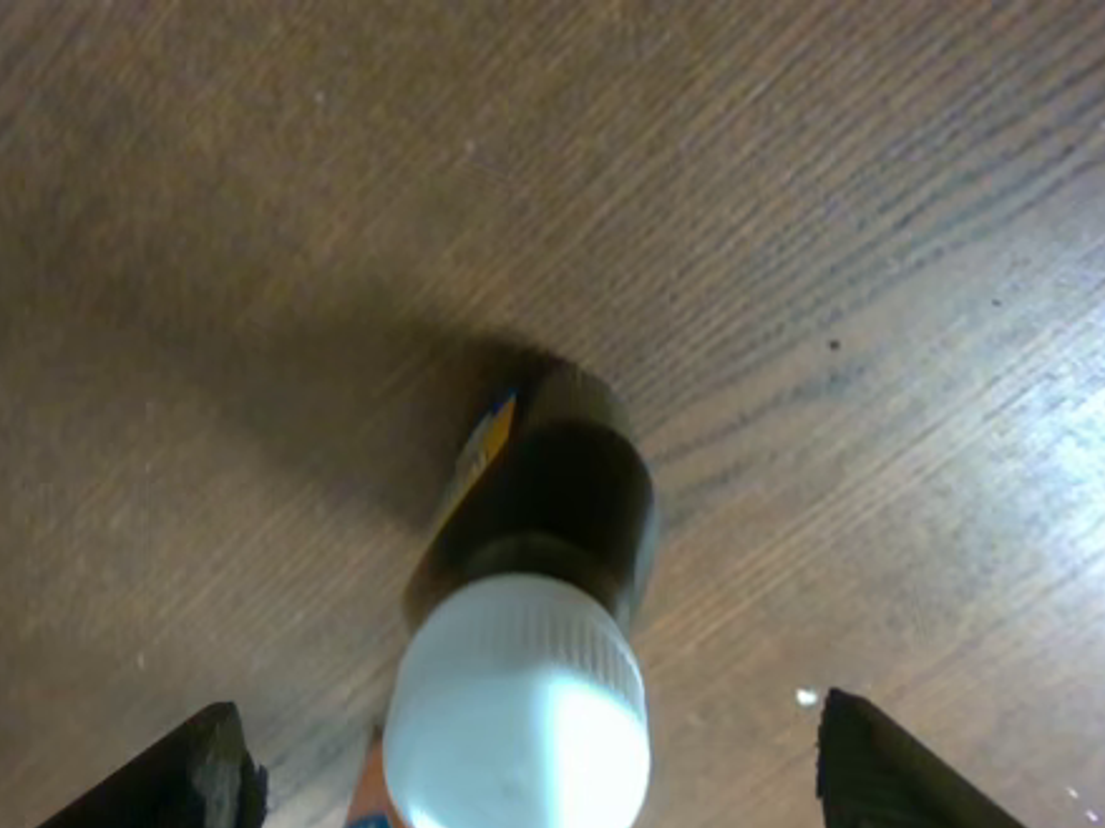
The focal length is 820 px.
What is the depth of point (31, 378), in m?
0.20
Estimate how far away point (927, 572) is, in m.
0.20
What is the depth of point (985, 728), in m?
0.21
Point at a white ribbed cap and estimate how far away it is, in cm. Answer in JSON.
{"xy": [517, 726], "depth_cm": 8.6}
